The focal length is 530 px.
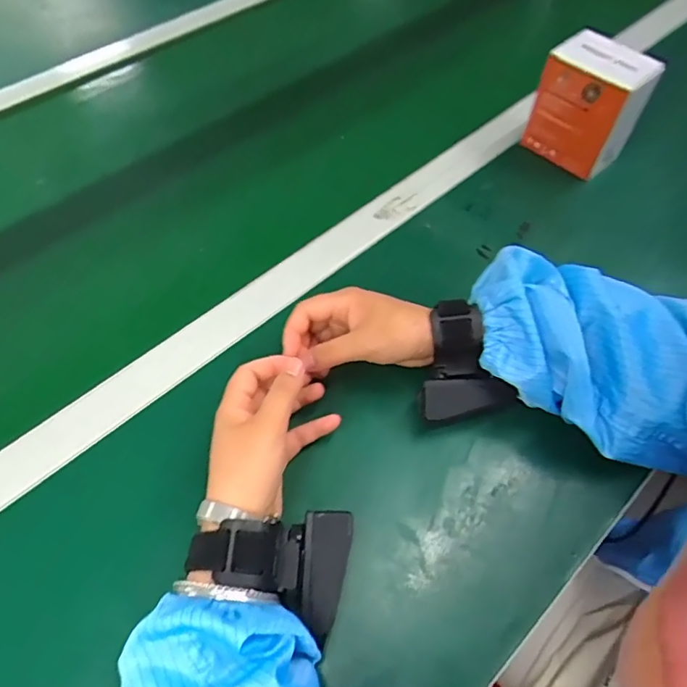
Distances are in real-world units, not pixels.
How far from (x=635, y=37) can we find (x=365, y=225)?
50.6 cm

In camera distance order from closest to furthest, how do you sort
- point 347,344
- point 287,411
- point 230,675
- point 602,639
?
point 230,675 → point 287,411 → point 347,344 → point 602,639

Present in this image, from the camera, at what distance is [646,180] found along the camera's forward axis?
544mm

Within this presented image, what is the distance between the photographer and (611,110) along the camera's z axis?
1.575 ft

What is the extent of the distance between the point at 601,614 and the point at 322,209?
28.30 inches

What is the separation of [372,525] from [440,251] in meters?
0.265

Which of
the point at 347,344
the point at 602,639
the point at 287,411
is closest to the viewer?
the point at 287,411

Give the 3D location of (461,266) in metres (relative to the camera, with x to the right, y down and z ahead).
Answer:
(0.110, -0.072, 0.497)

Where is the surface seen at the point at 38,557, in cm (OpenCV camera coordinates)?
(-20.3, 14.2, 35.2)

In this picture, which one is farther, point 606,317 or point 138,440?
point 138,440

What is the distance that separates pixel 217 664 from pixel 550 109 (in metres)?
0.544

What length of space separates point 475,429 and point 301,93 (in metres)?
0.551

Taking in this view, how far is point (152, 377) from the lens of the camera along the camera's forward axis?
0.423 metres

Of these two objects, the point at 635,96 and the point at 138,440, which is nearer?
the point at 138,440

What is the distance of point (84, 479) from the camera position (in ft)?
1.230

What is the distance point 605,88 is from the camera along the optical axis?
0.484m

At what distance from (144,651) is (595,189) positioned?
550mm

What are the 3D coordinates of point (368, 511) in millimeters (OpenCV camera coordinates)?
(17, 118, 370)

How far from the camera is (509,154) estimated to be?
1.872 ft

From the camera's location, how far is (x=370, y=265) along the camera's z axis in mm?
495

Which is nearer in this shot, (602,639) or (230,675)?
(230,675)

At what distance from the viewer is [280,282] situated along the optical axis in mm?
478

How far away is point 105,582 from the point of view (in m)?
0.357
